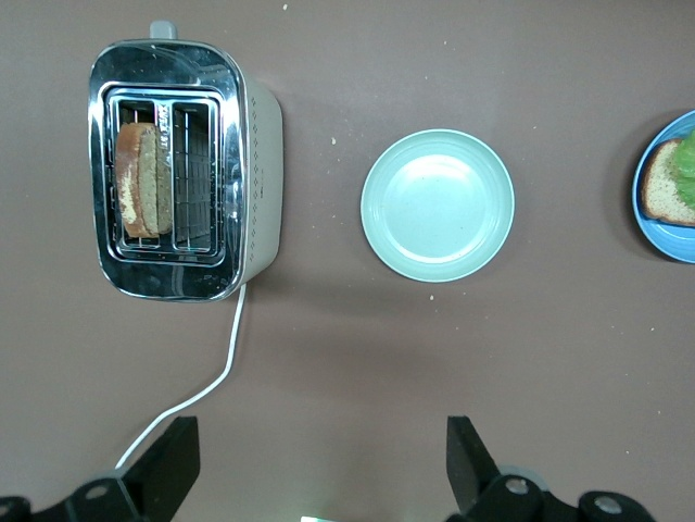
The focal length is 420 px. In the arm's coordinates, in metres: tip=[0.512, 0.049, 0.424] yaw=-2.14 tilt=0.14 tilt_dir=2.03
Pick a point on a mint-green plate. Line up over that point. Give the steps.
Mint-green plate: at (438, 195)
Where the gripper would land: (365, 245)
Gap right in the image ~ 0.098 m
Gap up in the image ~ 0.068 m
Image right, in the arm's axes = (cos(yaw), sin(yaw)) = (cos(-2.14), sin(-2.14)) = (-0.539, -0.842)
Image up, in the arm's axes = (-sin(yaw), cos(yaw)) = (0.842, -0.539)
Move = gap right * image right + gap up * image up = 0.098 * (-0.539, -0.842) + 0.068 * (0.842, -0.539) = (0.004, -0.119) m
Goal = tip + move = (0.512, 0.049) + (0.004, -0.119) = (0.516, -0.070) m
Length of the move = sqrt(0.004**2 + (-0.119)**2) = 0.119 m
Already lined up (within 0.02 m)? 0.119 >= 0.02, so no
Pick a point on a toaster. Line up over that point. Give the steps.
Toaster: at (215, 119)
Where the gripper would land: (365, 245)
Gap right in the image ~ -0.131 m
Gap up in the image ~ 0.150 m
Image right, in the arm's axes = (cos(yaw), sin(yaw)) = (cos(-2.14), sin(-2.14)) = (-0.539, -0.842)
Image up, in the arm's axes = (-sin(yaw), cos(yaw)) = (0.842, -0.539)
Move = gap right * image right + gap up * image up = -0.131 * (-0.539, -0.842) + 0.150 * (0.842, -0.539) = (0.197, 0.029) m
Goal = tip + move = (0.512, 0.049) + (0.197, 0.029) = (0.709, 0.078) m
Length of the move = sqrt(0.197**2 + 0.029**2) = 0.199 m
Already lined up (within 0.02 m)? 0.199 >= 0.02, so no
